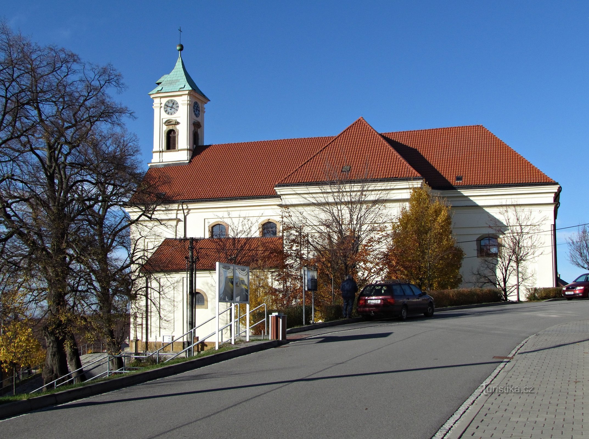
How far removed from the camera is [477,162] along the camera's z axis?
4653cm

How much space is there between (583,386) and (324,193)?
2830cm

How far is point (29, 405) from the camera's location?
28.3ft

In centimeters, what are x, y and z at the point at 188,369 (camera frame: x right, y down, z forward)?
(-212, 300, 1219)

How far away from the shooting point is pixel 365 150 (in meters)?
42.4

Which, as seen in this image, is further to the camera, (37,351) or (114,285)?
(37,351)

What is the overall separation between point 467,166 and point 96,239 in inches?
1187

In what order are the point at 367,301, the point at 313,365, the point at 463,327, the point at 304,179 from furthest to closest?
the point at 304,179 > the point at 367,301 > the point at 463,327 > the point at 313,365

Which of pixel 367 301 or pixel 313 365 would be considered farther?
pixel 367 301

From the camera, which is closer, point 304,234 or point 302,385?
point 302,385

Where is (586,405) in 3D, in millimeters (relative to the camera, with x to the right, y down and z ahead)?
(3858, 2464, 8039)

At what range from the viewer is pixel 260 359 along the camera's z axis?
13281 millimetres

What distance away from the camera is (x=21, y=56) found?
80.0 feet

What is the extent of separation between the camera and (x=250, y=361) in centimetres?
1297

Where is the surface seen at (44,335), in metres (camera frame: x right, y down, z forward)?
(-10.61, 4.93, 25.83)

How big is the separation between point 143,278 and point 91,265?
5.23m

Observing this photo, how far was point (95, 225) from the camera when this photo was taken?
1046 inches

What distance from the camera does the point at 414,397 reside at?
885cm

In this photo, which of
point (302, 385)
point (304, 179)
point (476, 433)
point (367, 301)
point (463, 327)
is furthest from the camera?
point (304, 179)

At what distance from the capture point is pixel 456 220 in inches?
1800

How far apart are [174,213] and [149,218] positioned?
58.9 feet

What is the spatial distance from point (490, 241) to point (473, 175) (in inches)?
199

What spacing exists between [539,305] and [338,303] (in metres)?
12.6
